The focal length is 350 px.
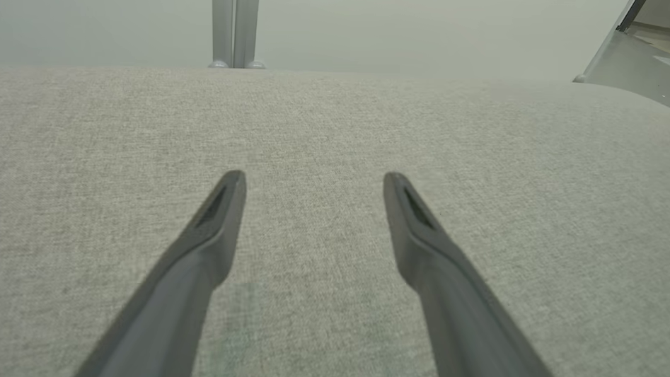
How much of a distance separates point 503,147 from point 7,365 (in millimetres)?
282

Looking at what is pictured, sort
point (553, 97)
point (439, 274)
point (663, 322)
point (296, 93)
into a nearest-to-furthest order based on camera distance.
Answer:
point (439, 274) → point (663, 322) → point (296, 93) → point (553, 97)

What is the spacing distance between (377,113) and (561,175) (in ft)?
0.425

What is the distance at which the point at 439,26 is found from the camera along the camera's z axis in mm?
709

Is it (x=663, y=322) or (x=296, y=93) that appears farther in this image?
(x=296, y=93)

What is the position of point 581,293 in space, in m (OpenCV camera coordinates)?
(0.111, 0.047, 0.165)

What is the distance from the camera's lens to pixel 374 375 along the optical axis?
118 mm

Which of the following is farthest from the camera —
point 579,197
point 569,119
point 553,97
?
point 553,97

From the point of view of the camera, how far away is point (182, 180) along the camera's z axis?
6.37 inches

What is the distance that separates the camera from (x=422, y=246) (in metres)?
0.079

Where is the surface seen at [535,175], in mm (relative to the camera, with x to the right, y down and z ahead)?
(130, -9, 234)

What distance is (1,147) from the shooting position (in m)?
0.152

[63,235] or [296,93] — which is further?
[296,93]

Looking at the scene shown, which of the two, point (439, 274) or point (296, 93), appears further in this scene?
point (296, 93)

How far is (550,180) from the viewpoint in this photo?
0.762ft

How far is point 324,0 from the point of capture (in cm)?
57.9

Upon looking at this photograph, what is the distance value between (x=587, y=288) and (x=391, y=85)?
0.215 meters

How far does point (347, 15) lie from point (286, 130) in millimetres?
495

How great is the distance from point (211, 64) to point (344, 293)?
0.555 metres

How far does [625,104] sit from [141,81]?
1.749ft

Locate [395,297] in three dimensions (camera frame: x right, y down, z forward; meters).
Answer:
(0.023, 0.042, 0.141)

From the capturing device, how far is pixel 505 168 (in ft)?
0.756

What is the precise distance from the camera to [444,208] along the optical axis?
0.187 metres
